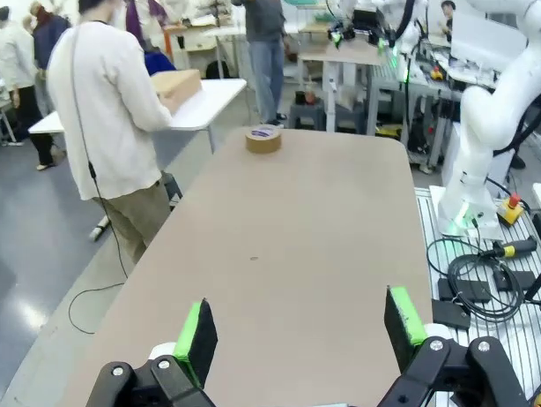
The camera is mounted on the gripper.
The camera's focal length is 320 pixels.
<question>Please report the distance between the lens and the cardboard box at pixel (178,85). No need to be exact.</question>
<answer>1.3 meters</answer>
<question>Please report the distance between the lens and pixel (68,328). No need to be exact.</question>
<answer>1.4 meters</answer>
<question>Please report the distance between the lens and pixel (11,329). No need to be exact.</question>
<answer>1.4 meters</answer>
